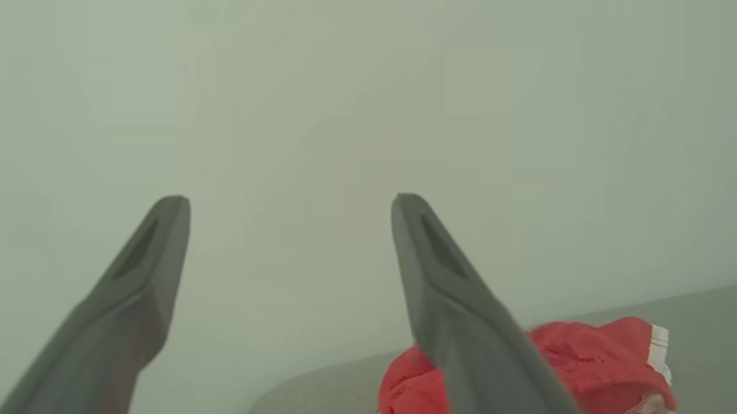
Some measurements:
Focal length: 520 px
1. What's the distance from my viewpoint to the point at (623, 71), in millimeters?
712 millimeters
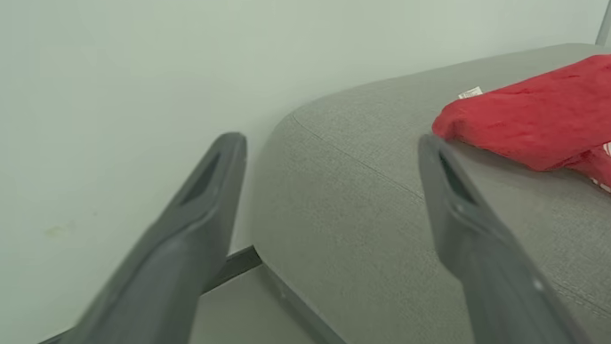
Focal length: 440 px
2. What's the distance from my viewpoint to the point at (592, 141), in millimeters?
399 millimeters
